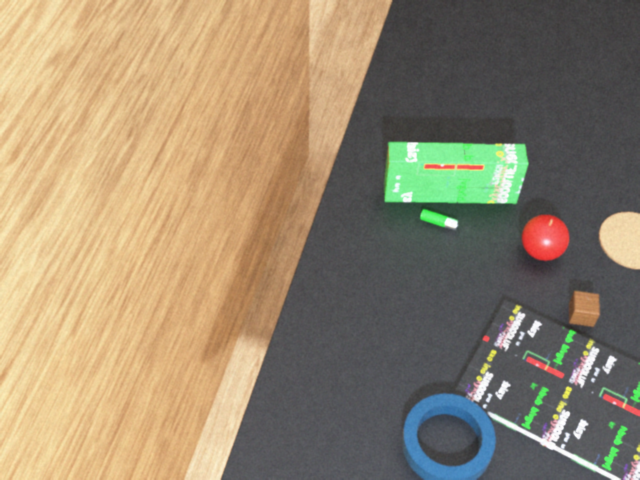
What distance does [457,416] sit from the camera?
3.605ft

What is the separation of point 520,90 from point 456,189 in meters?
0.257

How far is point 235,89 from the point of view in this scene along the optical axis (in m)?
1.563

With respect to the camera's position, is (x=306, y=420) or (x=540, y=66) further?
(x=540, y=66)

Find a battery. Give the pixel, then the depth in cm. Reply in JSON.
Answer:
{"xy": [439, 219], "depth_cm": 125.7}

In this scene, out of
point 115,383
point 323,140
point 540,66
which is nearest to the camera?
point 115,383

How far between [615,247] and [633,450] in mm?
299

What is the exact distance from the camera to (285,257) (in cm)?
216.7

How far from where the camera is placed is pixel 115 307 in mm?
1237

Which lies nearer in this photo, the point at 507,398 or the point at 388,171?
the point at 507,398

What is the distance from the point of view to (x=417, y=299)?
1196 millimetres

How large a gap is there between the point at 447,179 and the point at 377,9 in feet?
5.122

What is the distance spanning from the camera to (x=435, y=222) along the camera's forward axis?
126.1 cm

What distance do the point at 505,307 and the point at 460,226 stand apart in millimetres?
147

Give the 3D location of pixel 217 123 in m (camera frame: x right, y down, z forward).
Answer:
(-0.169, -0.192, 1.505)

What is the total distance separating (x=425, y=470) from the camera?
103.4 centimetres

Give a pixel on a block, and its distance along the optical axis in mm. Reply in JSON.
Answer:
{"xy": [584, 308], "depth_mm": 1155}

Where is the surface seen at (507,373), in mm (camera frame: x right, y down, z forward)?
(230, 164, 1119)

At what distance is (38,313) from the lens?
1.007m
